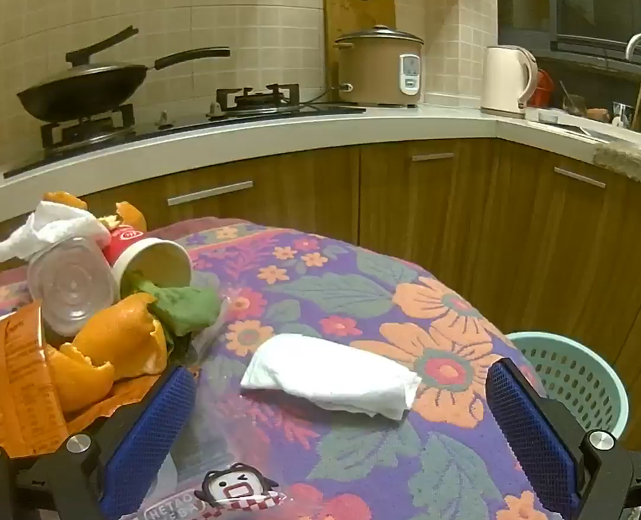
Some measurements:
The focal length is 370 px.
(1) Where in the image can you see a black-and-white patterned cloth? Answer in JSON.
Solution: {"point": null}
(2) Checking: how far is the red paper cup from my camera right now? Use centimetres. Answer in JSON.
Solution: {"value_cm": 25.8}
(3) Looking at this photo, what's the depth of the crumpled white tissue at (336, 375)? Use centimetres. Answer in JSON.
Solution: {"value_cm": 20.7}
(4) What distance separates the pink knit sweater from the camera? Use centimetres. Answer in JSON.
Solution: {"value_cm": null}
